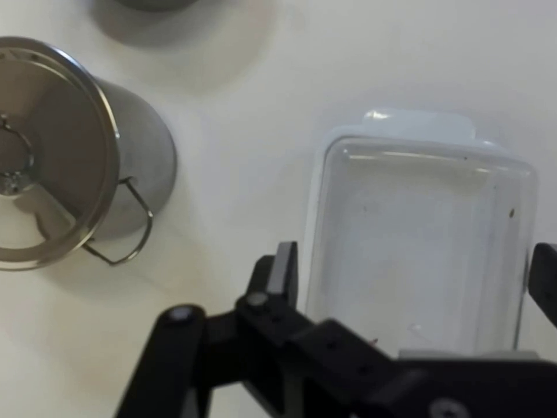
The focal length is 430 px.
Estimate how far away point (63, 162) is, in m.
0.187
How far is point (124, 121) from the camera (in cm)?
19.6
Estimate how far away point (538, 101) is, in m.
0.238
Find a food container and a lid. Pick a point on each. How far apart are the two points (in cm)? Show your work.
Food container: at (423, 204), depth ≈ 23.9 cm
Lid: at (39, 132), depth ≈ 18.7 cm
Gap across the image ≈ 18.2 cm
Depth gap = 23.9 - 18.7 = 5.2 cm
Total distance = sqrt(gap across the image^2 + depth gap^2) = sqrt(18.2^2 + 5.2^2) = 18.9 cm
